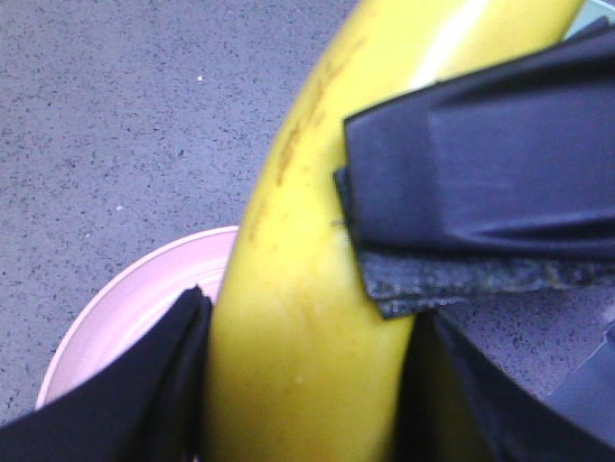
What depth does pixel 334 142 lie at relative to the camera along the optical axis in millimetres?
95

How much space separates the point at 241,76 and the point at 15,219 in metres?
0.178

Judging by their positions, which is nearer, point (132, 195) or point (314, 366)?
point (314, 366)

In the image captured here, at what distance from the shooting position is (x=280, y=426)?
0.321ft

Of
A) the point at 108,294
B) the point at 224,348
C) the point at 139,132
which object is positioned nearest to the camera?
the point at 224,348

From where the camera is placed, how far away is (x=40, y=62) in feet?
1.236

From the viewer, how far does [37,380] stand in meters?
0.272

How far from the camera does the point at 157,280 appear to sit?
0.289m

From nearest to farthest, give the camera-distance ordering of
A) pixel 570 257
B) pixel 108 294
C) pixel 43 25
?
pixel 570 257
pixel 108 294
pixel 43 25

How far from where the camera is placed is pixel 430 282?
0.089 m

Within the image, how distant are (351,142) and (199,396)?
0.186 ft

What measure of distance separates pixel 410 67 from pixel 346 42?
0.047ft

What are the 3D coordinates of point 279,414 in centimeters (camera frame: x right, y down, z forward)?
(-0.5, 3.2, 9.7)

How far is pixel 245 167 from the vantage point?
1.170 feet

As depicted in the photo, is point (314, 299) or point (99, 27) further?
point (99, 27)

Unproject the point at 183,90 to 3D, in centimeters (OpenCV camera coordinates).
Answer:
(-8.7, -9.8, 38.3)

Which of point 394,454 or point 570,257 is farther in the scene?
point 394,454

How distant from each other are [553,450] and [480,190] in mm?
35

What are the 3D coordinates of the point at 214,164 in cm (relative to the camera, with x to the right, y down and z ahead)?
(-6.0, -4.3, 35.4)

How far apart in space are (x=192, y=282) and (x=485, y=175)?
0.238 metres

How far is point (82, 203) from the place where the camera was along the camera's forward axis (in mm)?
325

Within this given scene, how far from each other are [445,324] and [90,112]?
321 mm

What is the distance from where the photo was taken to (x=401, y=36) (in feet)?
0.309
